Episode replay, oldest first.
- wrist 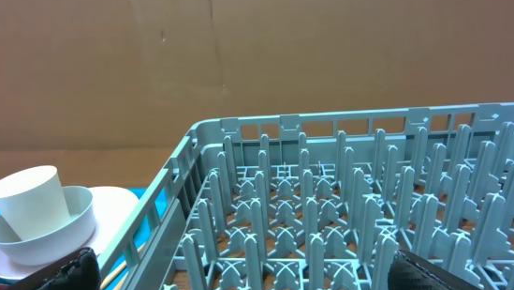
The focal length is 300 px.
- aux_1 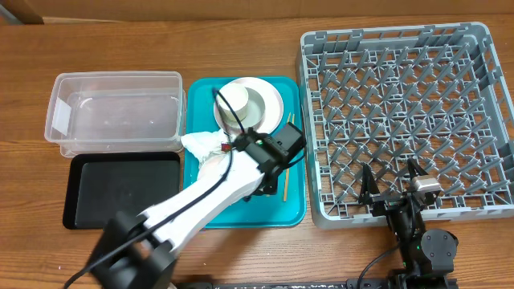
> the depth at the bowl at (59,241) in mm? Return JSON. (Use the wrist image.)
{"result_mm": 332}
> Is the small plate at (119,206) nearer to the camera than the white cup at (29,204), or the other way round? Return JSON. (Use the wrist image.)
{"result": "white cup"}
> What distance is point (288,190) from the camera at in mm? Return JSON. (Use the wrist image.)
{"result_mm": 426}
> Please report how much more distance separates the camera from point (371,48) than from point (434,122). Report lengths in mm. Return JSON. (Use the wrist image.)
{"result_mm": 71}
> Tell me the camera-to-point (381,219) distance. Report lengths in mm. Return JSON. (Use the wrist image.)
{"result_mm": 366}
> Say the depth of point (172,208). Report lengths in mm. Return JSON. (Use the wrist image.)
{"result_mm": 344}
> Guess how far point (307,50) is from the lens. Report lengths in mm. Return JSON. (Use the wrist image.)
{"result_mm": 546}
